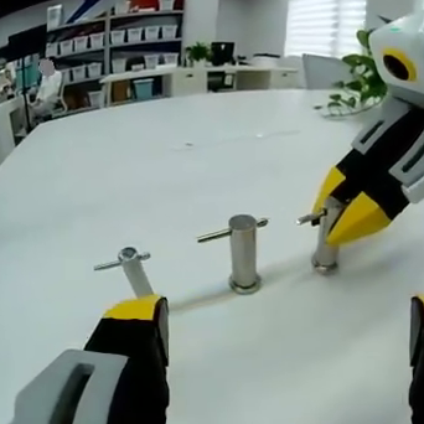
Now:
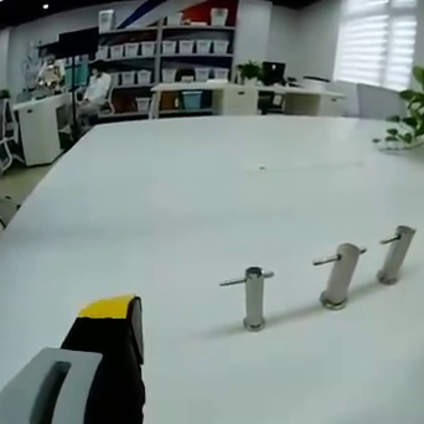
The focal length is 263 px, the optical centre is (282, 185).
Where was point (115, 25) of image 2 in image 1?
[64, 20]
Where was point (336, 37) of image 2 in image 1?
[286, 13]
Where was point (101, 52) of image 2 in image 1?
[50, 50]
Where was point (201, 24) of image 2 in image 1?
[149, 10]
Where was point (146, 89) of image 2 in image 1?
[97, 82]
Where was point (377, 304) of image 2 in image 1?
[297, 283]
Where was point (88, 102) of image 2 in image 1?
[41, 102]
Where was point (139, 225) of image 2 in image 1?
[60, 215]
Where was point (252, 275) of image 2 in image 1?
[124, 255]
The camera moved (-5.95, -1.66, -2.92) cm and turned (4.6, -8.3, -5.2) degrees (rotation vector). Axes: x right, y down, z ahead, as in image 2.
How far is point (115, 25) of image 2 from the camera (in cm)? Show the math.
In image 1: (64, 20)
Lens distortion: too large to triangulate
Estimated depth ≈ 372.2 cm
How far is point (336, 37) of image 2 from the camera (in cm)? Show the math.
In image 1: (286, 13)
Lens distortion: too large to triangulate
Estimated depth ≈ 401.0 cm
